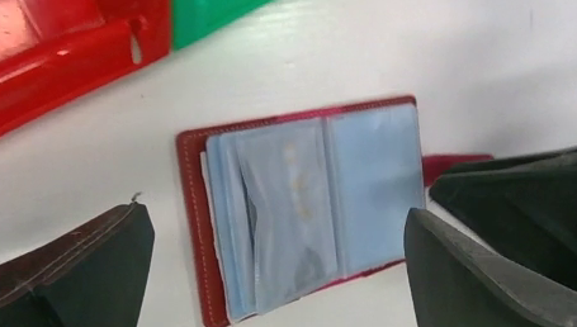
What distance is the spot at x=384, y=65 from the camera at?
About 33.7cm.
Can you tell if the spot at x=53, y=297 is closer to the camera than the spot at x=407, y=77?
yes
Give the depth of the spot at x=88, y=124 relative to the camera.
Close to 24.5cm.
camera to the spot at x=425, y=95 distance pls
That's 35.7cm.
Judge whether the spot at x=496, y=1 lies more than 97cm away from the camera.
no
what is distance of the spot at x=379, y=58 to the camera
The camera is 33.5cm from the spot at x=379, y=58.
